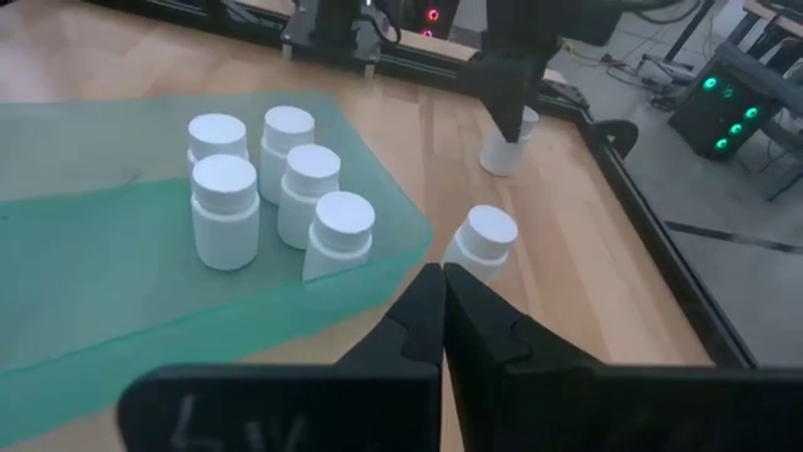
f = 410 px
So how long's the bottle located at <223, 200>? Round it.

about 8 centimetres

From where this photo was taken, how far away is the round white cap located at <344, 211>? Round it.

about 25 centimetres

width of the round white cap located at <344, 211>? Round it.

about 3 centimetres

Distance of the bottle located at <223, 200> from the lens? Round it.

about 24 centimetres

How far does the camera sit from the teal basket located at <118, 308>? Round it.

about 24 centimetres

